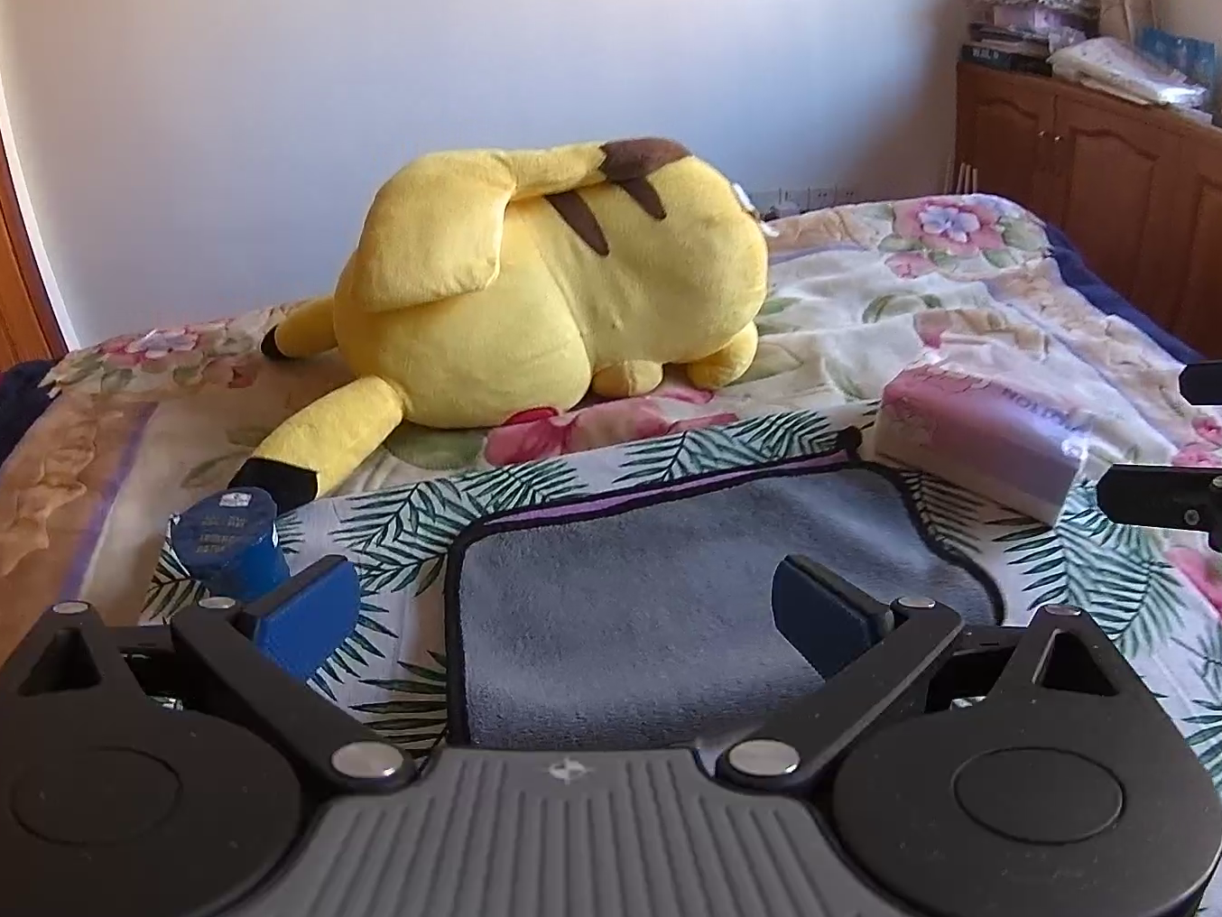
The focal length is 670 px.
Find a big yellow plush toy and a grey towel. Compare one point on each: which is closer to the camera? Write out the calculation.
Big yellow plush toy: at (501, 284), depth ≈ 51.2 cm
Grey towel: at (601, 623), depth ≈ 33.9 cm
Comparison: 33.9 < 51.2
Closer to the camera: grey towel
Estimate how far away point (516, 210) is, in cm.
53.7
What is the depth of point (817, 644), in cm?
11.4
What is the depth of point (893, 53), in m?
1.408
